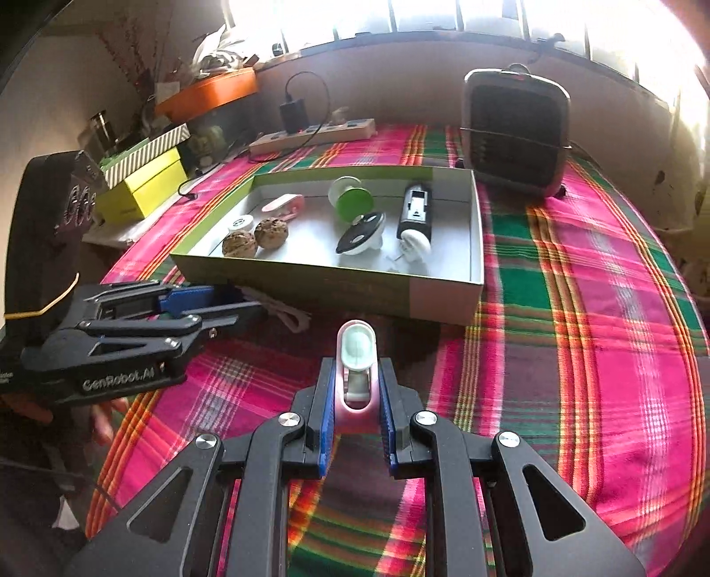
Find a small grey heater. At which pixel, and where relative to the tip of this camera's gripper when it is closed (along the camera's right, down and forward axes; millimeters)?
(514,132), offset (155, -195, 64)

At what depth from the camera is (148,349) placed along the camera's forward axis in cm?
8.3

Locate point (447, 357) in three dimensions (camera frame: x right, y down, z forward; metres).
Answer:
(0.052, 0.033, 0.141)

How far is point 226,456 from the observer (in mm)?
64

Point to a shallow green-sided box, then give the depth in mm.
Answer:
(443, 294), 135 mm

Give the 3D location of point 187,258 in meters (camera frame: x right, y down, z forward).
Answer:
(-0.134, -0.031, 0.191)

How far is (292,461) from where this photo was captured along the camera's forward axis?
65mm

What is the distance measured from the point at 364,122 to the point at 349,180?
0.295 meters

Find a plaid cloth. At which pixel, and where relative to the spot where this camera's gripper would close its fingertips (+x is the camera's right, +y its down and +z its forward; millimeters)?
(577,275), offset (172, -53, 29)

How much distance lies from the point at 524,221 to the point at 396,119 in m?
0.439

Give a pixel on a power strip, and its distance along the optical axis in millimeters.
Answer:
(310, 132), 444 millimeters

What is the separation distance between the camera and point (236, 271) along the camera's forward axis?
179 mm

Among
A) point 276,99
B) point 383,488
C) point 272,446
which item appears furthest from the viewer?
point 276,99

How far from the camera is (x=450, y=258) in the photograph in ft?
0.613

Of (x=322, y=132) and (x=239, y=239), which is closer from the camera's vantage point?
(x=239, y=239)

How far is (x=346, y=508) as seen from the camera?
0.315 feet

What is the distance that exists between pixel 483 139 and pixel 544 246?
127 mm

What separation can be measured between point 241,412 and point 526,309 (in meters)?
0.184

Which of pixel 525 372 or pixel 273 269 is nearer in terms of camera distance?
pixel 525 372

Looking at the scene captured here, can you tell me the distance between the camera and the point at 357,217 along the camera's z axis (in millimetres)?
211

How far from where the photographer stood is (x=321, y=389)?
9.6cm
